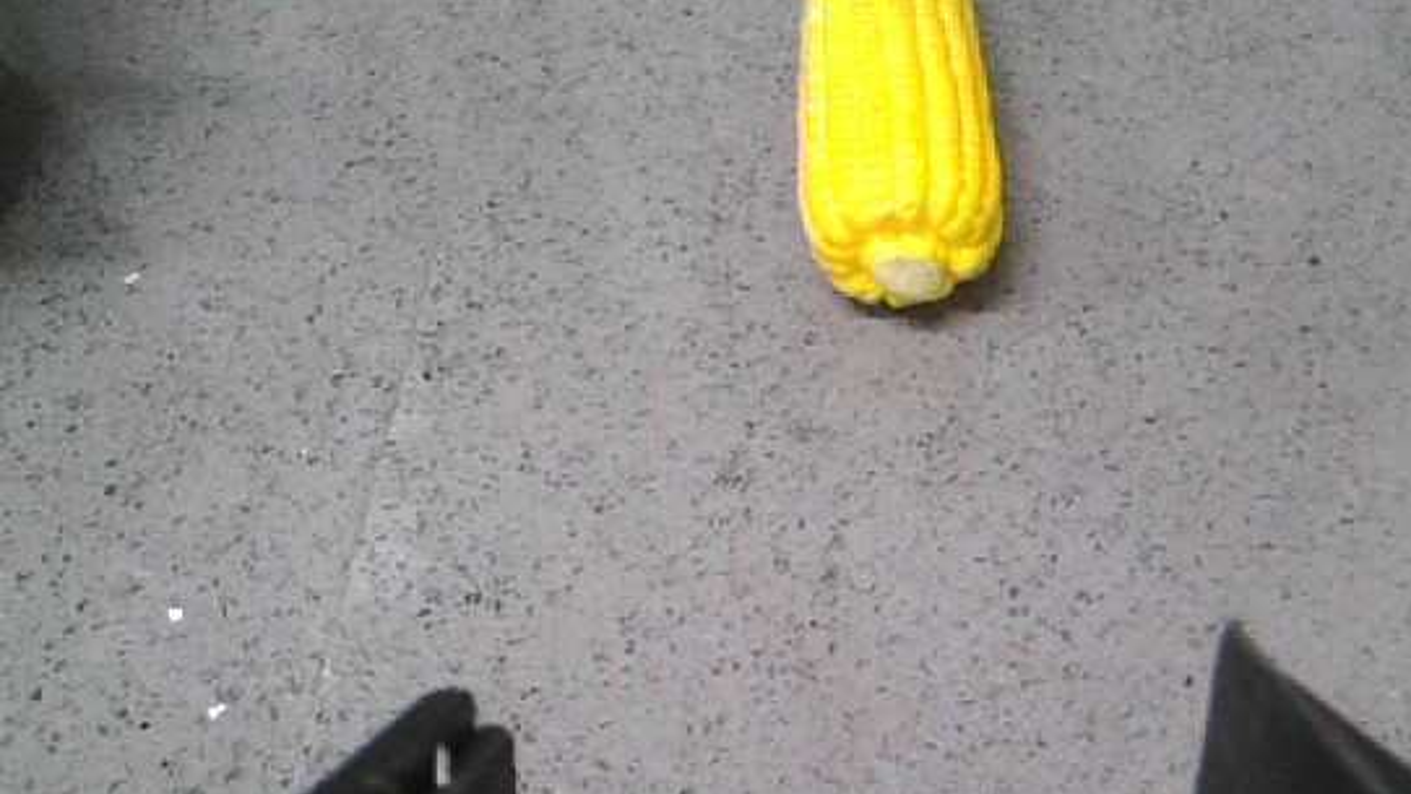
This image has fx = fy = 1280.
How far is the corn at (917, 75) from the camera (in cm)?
33.9
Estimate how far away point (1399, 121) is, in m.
0.38
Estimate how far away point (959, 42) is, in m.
0.34
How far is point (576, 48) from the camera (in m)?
0.40
